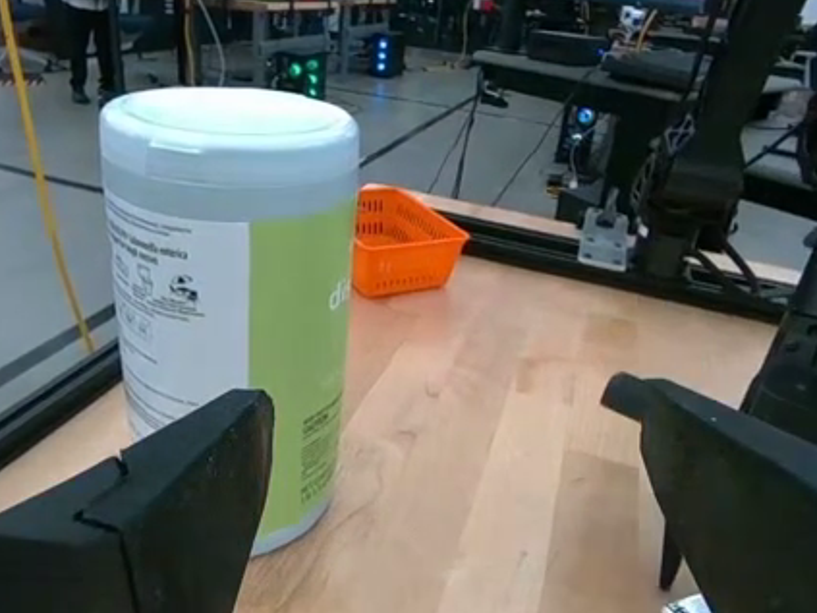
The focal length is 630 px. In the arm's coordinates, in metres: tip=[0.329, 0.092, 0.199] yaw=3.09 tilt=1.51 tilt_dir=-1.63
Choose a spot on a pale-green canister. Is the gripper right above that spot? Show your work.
Pale-green canister: at (228, 304)
Where the gripper would land: below the image
Error right in the image ≈ -0.074 m
Error up in the image ≈ 0.130 m
Image right, in the arm's axes = (cos(yaw), sin(yaw)) = (cos(3.09), sin(3.09)) = (-0.999, 0.052)
Image up, in the arm's axes = (-sin(yaw), cos(yaw)) = (-0.052, -0.999)
Move = error right × image right + error up × image up = -0.074 × (-0.999, 0.052) + 0.130 × (-0.052, -0.999) = (0.067, -0.134) m
New position = tip + move = (0.329, 0.092) + (0.067, -0.134) = (0.396, -0.042) m
Length of the move = √(0.067² + (-0.134)²) = 0.150 m
Lined up (within 0.02 m)? 0.150 ≥ 0.02, so no
